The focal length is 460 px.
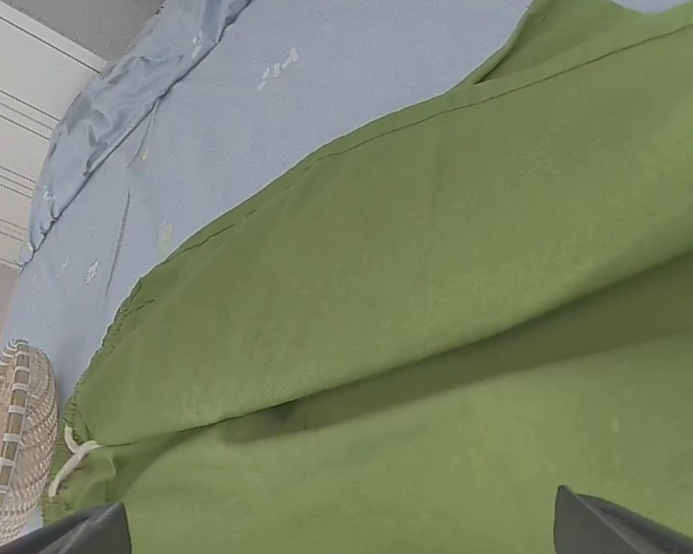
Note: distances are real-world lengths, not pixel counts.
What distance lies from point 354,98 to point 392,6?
0.284ft

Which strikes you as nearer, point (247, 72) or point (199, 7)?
point (247, 72)

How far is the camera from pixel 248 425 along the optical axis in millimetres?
229

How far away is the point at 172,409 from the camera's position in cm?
24.5

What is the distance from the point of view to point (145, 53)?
666 mm

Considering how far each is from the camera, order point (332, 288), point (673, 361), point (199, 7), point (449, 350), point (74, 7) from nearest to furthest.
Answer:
point (673, 361)
point (449, 350)
point (332, 288)
point (199, 7)
point (74, 7)

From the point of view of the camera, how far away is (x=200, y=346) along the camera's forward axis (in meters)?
0.243

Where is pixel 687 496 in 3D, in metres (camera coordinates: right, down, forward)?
(0.099, 0.063, 0.107)

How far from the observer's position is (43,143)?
1.431 metres

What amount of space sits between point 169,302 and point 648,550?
0.274 meters

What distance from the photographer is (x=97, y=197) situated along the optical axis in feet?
2.429

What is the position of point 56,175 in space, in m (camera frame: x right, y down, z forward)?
(-0.654, -0.231, 0.916)

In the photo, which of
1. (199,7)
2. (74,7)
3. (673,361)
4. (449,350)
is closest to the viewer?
(673,361)

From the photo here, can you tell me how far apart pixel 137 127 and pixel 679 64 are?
0.772 m

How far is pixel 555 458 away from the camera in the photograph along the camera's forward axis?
0.134 m

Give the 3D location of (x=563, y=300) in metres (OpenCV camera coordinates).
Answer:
(0.072, 0.007, 0.145)

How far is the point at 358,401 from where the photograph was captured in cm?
19.6

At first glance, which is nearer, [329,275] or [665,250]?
[665,250]

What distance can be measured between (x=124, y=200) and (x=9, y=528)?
444 mm

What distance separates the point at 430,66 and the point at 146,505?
328mm

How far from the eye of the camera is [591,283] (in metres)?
0.138

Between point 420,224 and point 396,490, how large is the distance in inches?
4.18

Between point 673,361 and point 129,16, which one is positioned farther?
point 129,16
